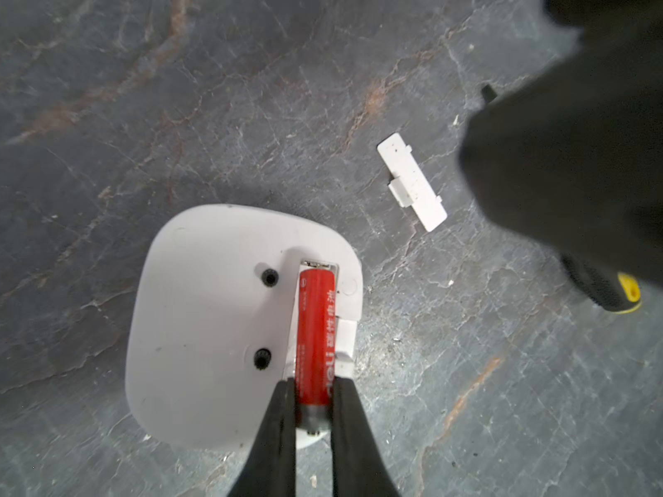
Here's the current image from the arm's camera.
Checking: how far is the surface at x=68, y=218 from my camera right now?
I'd estimate 12 cm.
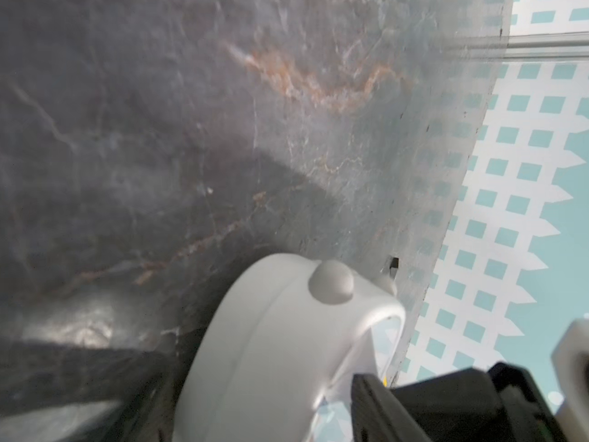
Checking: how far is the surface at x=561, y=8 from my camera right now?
I'd estimate 57 cm.
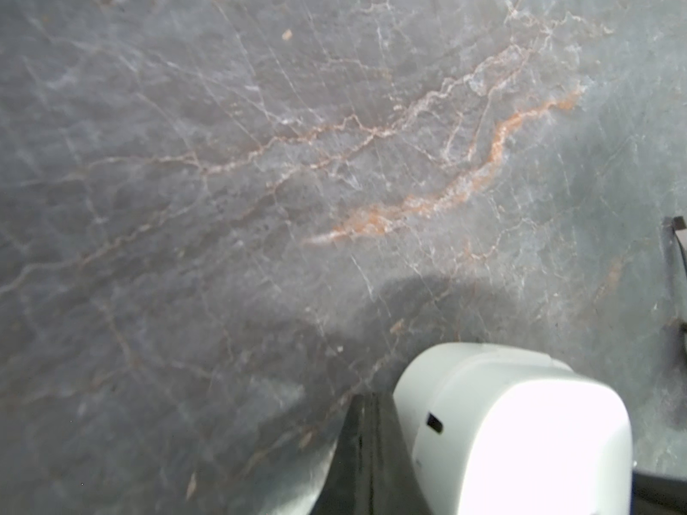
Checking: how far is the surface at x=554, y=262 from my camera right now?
I'd estimate 14 cm.
